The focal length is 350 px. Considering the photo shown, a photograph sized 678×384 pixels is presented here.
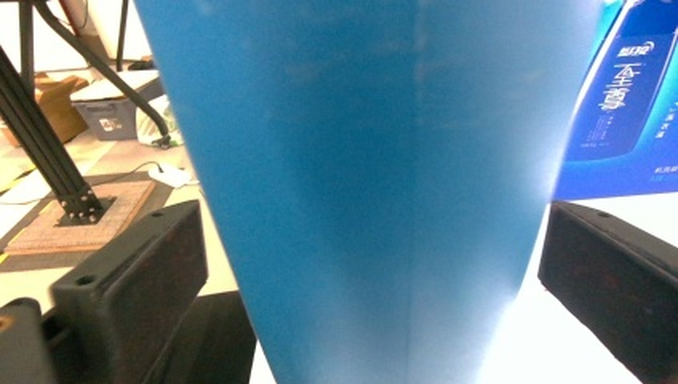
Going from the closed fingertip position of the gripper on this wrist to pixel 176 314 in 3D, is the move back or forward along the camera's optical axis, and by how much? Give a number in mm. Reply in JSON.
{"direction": "back", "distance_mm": 37}

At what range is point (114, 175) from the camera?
1962 mm

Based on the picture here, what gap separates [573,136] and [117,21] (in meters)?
4.607

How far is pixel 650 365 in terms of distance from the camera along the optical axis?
62 mm

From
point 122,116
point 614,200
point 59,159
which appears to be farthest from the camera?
point 122,116

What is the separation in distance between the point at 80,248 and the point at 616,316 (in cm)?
179.1

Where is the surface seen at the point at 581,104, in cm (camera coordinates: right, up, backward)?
(18.1, 6.5, -25.6)

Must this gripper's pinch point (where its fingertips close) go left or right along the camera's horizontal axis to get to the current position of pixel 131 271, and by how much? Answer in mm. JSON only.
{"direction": "left", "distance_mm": 46}

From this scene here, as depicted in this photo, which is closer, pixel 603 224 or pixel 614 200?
pixel 603 224

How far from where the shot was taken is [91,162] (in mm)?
2163

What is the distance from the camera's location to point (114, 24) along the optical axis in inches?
144.85

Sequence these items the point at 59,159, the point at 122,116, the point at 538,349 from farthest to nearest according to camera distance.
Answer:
the point at 122,116 > the point at 59,159 > the point at 538,349

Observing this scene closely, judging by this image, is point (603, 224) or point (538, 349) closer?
point (603, 224)

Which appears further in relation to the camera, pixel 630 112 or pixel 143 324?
pixel 630 112

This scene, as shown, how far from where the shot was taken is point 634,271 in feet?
0.209

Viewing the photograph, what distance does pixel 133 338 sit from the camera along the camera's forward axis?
0.203 ft

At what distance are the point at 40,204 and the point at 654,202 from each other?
2.320m

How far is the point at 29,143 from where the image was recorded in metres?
1.404

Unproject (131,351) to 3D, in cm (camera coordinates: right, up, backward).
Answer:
(-3.7, -2.8, -6.1)

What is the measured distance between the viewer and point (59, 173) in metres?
1.512

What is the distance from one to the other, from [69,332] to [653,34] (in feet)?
1.077

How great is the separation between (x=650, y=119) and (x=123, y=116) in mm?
2877

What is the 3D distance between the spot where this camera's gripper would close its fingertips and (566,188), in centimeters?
27.0

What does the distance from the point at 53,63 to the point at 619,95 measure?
13.333ft

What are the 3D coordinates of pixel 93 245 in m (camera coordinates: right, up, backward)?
(-1.027, -0.226, -1.447)

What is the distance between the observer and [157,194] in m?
1.760

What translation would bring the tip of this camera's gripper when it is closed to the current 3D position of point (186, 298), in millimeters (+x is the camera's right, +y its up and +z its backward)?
(-44, -18, 33)
